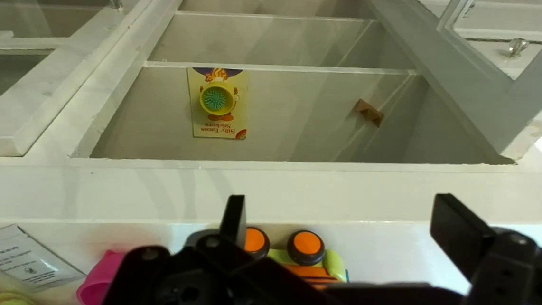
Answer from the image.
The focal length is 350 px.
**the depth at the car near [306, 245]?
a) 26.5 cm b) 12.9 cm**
a

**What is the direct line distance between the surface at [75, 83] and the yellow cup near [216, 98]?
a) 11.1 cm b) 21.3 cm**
b

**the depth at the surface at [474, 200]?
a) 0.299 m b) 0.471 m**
a

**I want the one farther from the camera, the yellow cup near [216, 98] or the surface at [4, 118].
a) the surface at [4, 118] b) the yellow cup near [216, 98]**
b

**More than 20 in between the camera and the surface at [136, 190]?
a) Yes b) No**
b

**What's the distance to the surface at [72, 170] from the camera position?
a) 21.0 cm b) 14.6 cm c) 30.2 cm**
c

